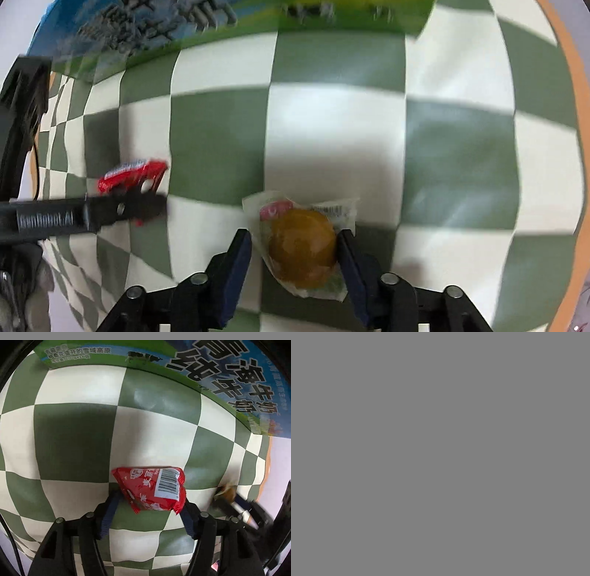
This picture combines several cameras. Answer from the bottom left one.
Across, is the red snack packet @ [152, 488] bigger than 0.02 m? Answer yes or no. yes
From the camera, how far is the red snack packet @ [152, 488] in m? 0.083 m
